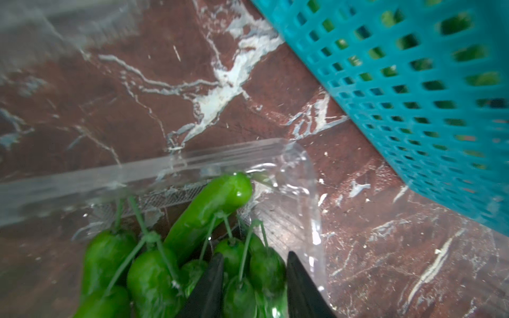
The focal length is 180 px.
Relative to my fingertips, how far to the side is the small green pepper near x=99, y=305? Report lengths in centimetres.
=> left: 6.1 cm
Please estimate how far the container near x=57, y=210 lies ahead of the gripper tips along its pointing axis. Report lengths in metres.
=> roughly 0.011 m
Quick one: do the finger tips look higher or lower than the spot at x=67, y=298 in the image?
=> higher
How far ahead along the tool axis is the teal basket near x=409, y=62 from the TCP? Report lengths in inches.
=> roughly 1.0 in
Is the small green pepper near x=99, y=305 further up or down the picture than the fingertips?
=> down
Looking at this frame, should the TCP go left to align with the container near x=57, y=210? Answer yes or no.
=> yes
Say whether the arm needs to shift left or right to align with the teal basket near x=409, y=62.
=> right
